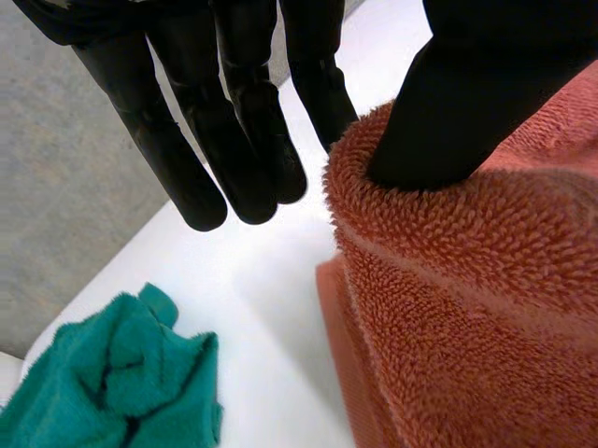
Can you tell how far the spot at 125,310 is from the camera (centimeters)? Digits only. 31.9
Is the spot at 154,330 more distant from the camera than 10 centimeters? Yes.
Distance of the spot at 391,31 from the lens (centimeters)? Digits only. 51.2
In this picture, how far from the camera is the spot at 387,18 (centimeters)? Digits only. 55.4
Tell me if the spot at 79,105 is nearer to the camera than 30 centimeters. No.
